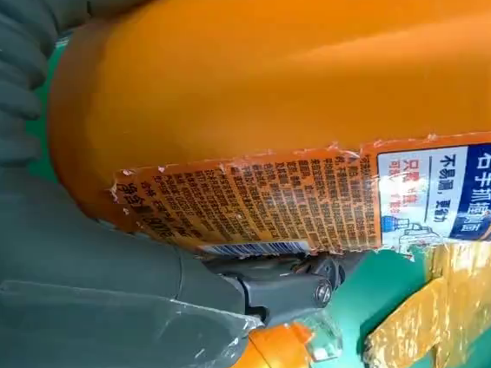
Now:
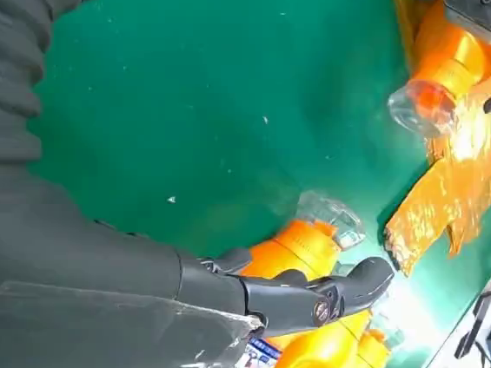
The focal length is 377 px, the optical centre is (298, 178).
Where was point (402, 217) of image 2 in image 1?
[387, 330]
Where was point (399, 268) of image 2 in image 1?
out of view
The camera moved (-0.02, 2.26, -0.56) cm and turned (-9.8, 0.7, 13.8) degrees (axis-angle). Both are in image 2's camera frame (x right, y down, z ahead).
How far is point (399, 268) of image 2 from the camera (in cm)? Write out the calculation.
Match in image 1: out of view, so can't triangulate
Estimated depth ≈ 49.0 cm
